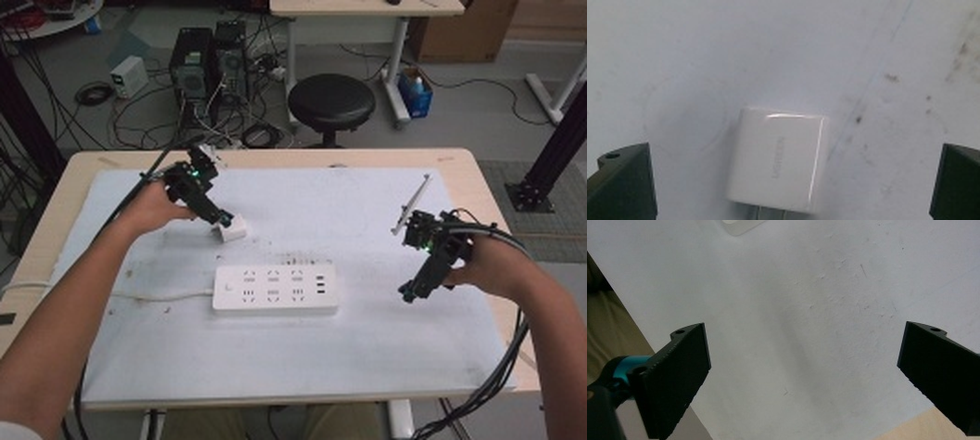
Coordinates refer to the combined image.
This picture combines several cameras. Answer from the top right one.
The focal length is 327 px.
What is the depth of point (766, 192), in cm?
15.4
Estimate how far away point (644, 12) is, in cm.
20.6
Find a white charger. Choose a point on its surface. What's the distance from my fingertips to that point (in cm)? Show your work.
Where the fingertips would meet: at (791, 177), depth ≈ 11.4 cm
White charger: at (779, 159), depth ≈ 15.6 cm
Ahead = object depth - fingertip depth = 15.6 - 11.4 = 4.2 cm
Right of the fingertips ≈ -0.2 cm
Down from the fingertips ≈ -0.6 cm
Straight-line distance = √(ahead² + right² + down²) = √(4.2² + (-0.2)² + (-0.6)²) = 4.2 cm
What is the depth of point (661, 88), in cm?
19.7
